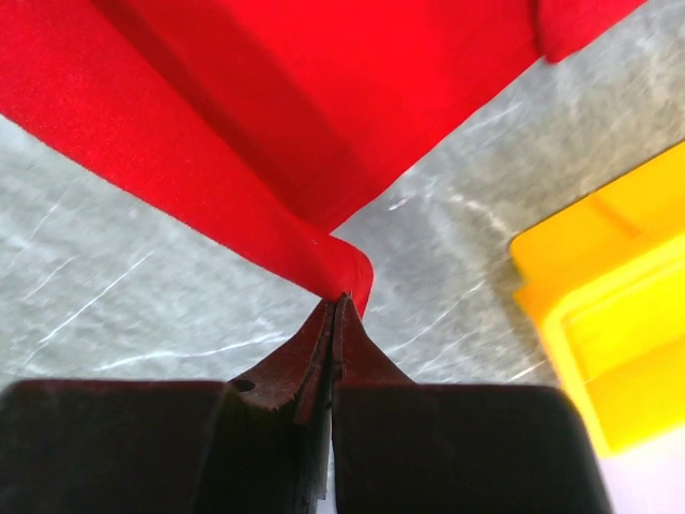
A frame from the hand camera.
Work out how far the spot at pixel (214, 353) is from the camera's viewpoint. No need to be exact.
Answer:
26 centimetres
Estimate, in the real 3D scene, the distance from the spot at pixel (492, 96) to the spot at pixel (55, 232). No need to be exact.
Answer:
21 centimetres
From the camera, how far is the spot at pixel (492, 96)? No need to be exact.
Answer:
19 centimetres
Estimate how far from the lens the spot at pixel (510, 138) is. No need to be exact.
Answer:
21 centimetres
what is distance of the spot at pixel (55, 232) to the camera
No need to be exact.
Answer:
19 centimetres
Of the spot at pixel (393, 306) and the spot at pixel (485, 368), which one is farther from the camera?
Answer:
The spot at pixel (485, 368)
